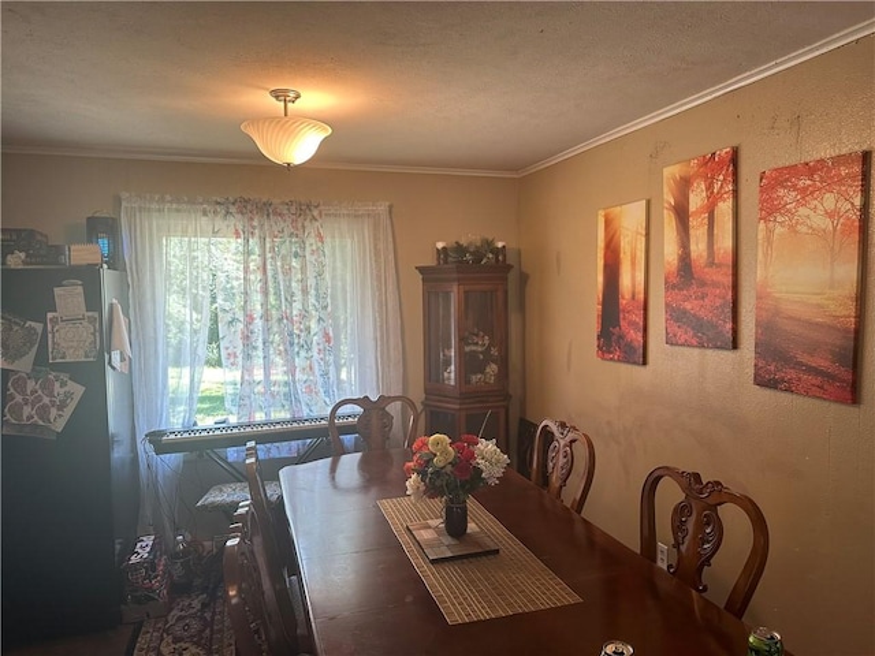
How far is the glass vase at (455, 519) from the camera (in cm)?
183.0
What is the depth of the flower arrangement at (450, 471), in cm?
179.4
